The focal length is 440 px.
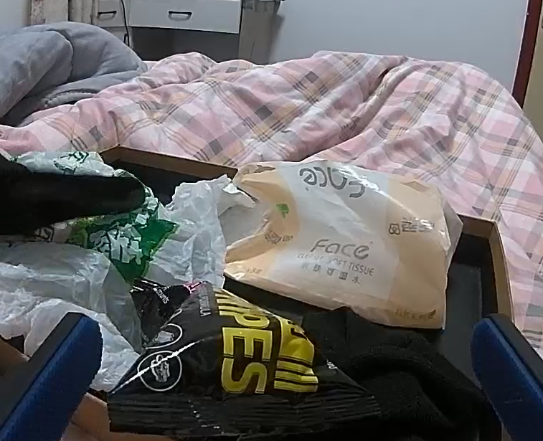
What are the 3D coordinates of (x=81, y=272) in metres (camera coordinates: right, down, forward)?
(-0.079, 0.022, 0.171)

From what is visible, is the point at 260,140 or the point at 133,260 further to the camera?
the point at 260,140

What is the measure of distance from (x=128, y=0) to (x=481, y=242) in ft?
6.609

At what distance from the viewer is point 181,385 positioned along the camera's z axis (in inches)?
4.28

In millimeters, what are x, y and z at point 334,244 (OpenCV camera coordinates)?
(35, 13, 242)

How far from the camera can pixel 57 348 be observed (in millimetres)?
85

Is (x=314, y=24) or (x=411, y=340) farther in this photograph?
(x=314, y=24)

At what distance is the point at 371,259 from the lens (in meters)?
0.229

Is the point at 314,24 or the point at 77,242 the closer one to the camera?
the point at 77,242

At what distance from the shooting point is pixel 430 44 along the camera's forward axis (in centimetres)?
188.1

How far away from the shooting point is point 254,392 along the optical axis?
0.375 ft

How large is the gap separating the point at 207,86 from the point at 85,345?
1.373 feet

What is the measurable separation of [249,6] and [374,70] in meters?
1.362

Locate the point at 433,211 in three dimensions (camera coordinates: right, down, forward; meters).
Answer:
(0.082, -0.004, 0.216)

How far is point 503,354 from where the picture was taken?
3.32 inches

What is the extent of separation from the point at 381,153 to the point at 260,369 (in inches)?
15.45

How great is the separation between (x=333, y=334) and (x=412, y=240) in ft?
0.195

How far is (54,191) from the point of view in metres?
0.175

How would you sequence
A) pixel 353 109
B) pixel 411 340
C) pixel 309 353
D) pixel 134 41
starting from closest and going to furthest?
pixel 309 353 → pixel 411 340 → pixel 353 109 → pixel 134 41

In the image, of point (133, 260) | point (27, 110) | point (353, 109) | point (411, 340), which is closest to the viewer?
point (411, 340)

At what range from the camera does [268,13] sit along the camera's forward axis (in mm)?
1960

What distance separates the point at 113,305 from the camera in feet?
0.584
